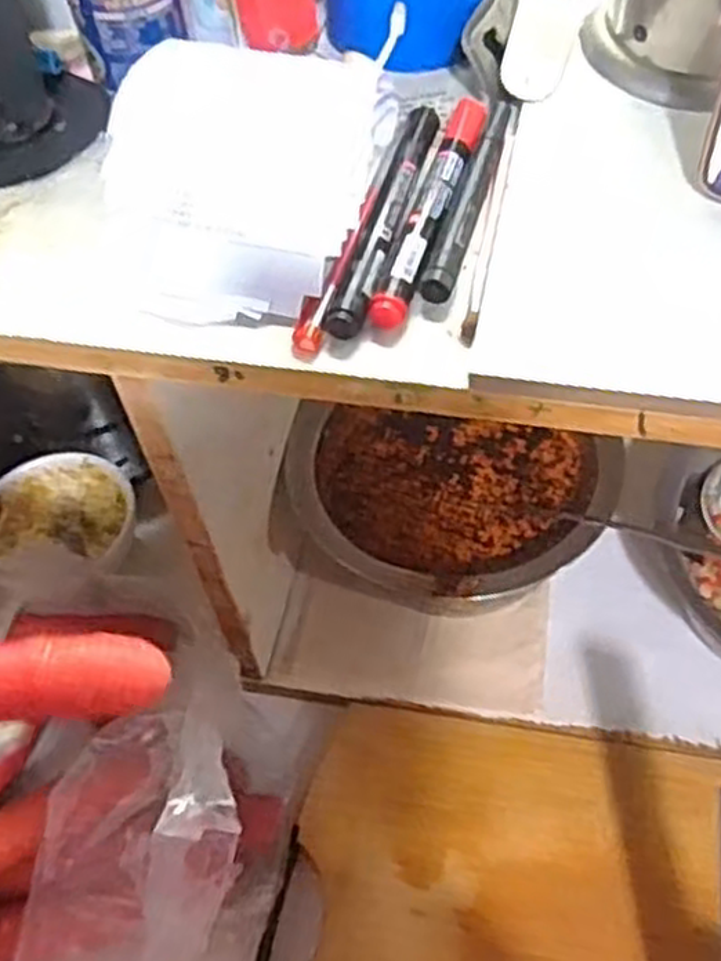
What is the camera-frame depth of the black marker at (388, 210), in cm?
42.1
